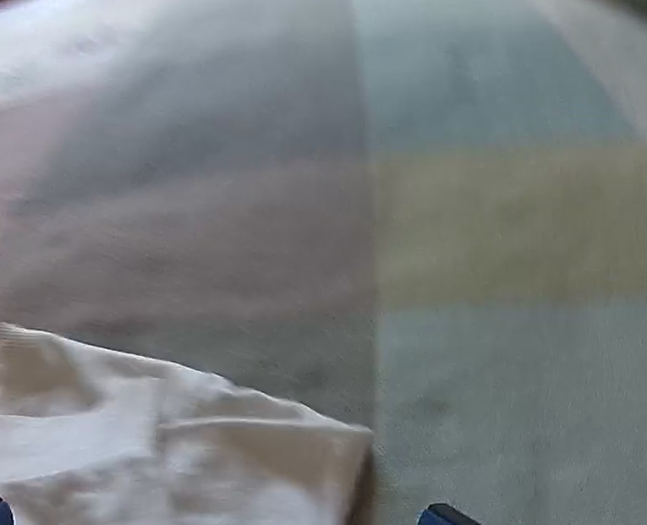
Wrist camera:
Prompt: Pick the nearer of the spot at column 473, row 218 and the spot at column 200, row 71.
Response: The spot at column 473, row 218, it seems.

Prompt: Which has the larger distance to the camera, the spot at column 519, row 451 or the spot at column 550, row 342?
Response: Probably the spot at column 550, row 342.

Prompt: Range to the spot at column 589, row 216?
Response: It's about 0.298 m away.

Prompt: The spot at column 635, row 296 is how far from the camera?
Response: Somewhere near 0.254 m.

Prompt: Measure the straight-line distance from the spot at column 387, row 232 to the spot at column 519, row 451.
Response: Around 0.134 m, point to point.

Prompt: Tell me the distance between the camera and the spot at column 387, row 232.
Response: The camera is 0.308 m from the spot at column 387, row 232.

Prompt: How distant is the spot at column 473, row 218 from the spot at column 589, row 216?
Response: The distance is about 0.061 m.

